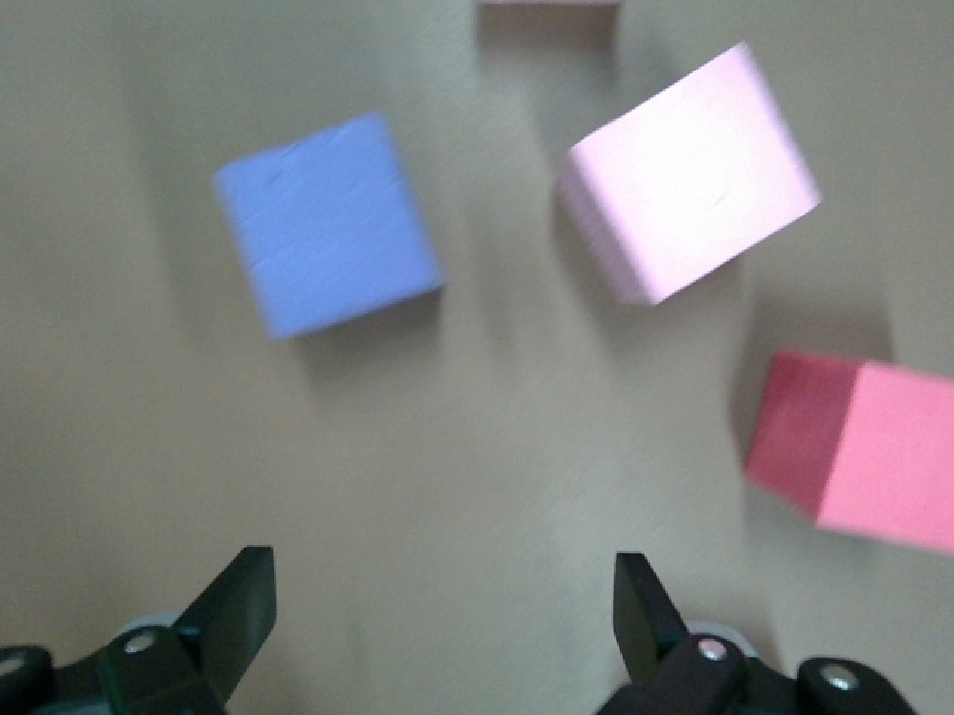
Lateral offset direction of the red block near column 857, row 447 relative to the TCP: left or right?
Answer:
Looks like right.
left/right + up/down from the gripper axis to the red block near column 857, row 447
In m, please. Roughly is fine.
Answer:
In gripper coordinates, pointing the fingers straight at the red block near column 857, row 447 calls for a shift of 0.14 m to the right and 0.03 m up.
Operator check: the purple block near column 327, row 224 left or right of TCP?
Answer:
left
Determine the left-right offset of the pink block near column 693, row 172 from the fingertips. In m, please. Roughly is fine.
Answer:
Maybe 0.08 m to the right.
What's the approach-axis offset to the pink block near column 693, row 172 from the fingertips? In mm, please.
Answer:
Looks like 38 mm.
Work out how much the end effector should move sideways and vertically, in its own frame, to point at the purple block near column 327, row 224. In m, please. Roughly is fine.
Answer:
The gripper should go 0.04 m to the left and 0.11 m up.
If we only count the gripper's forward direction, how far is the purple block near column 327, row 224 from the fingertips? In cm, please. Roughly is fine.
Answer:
Around 4 cm to go.
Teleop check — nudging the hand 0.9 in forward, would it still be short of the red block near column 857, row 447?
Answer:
Yes
